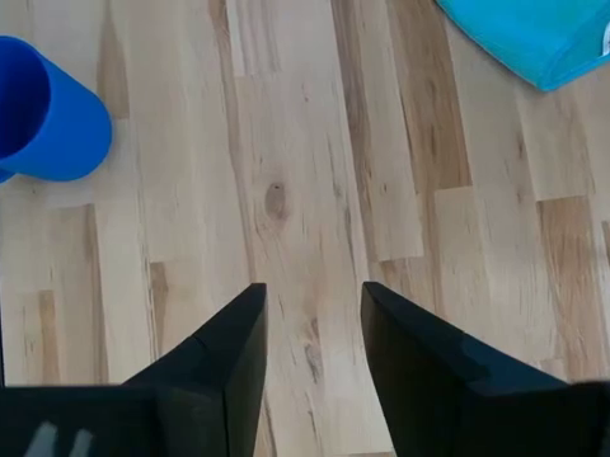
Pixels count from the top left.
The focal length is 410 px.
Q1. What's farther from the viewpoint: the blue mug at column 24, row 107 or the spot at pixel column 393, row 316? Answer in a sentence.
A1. In this photo, of the blue mug at column 24, row 107 and the spot at pixel column 393, row 316, the more distant one is the blue mug at column 24, row 107.

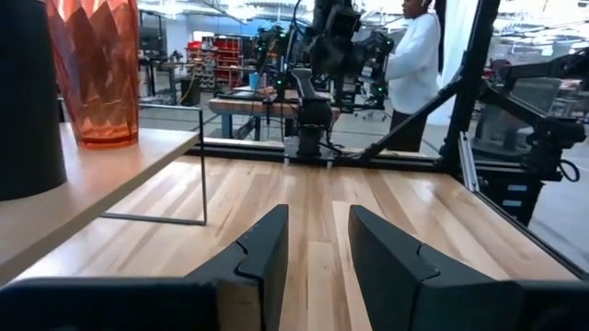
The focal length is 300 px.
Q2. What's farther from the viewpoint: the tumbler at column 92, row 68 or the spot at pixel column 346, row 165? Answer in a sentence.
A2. In this photo, of the tumbler at column 92, row 68 and the spot at pixel column 346, row 165, the more distant one is the spot at pixel column 346, row 165.

